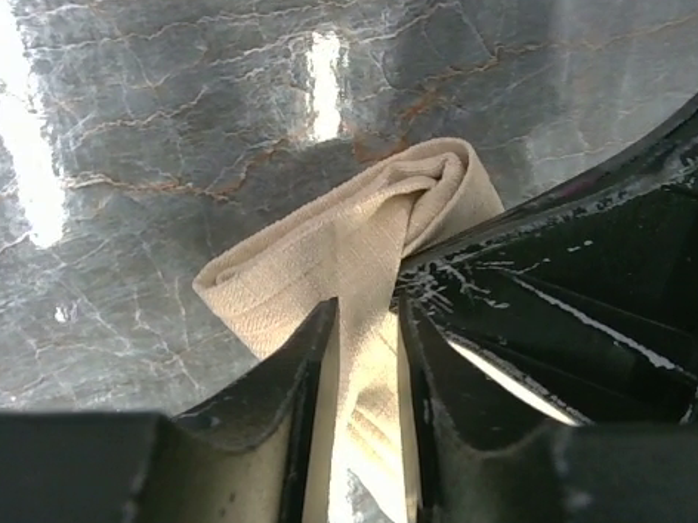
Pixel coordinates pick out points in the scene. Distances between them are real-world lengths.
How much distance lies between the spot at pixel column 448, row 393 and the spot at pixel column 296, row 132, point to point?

roughly 95 millimetres

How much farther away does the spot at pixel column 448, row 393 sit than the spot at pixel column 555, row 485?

The spot at pixel column 448, row 393 sits 52 millimetres further back.

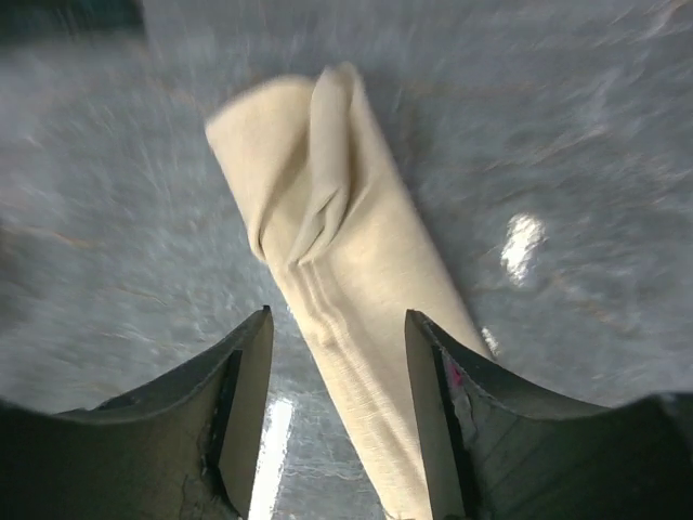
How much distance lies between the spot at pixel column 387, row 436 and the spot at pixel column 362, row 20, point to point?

roughly 214 millimetres

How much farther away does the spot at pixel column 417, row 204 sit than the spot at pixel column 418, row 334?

The spot at pixel column 417, row 204 sits 93 millimetres further back.

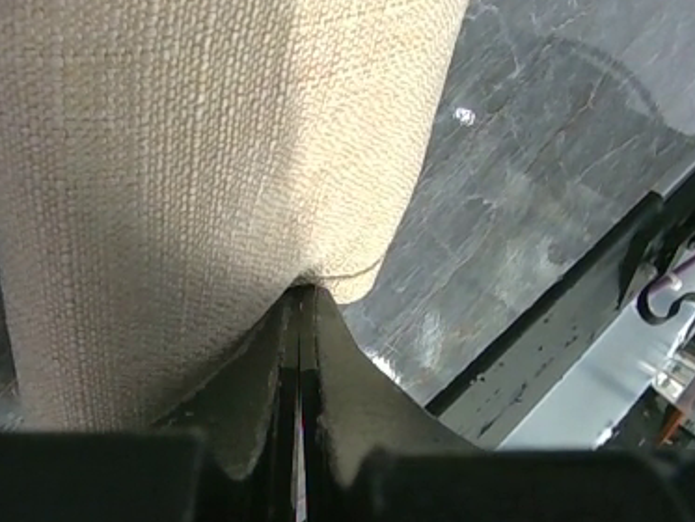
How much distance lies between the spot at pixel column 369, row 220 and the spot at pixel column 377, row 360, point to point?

roughly 100 millimetres

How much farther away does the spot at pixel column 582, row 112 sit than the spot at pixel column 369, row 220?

The spot at pixel column 582, row 112 sits 104 millimetres further back.

